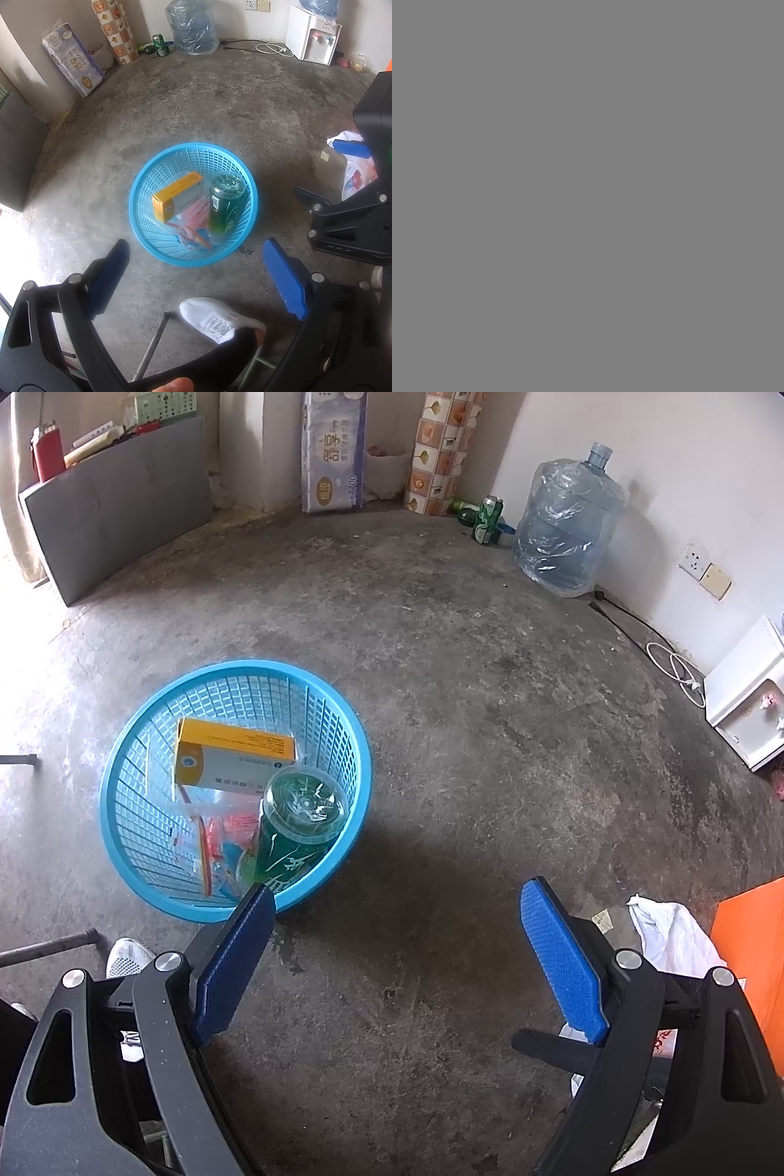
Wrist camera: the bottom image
Input: What's the depth to the white plastic bag at <671, 934>?
1) 39.7 cm
2) 63.4 cm
3) 101.2 cm
4) 24.9 cm
Output: 1
Input: Estimate how far from the lens point <502, 880> is.
1) 24.7 cm
2) 49.8 cm
3) 100.3 cm
Output: 2
Input: The white plastic bag at <671, 934> from point <452, 894>, distance?
1) 22.6 cm
2) 14.7 cm
3) 34.9 cm
Output: 3
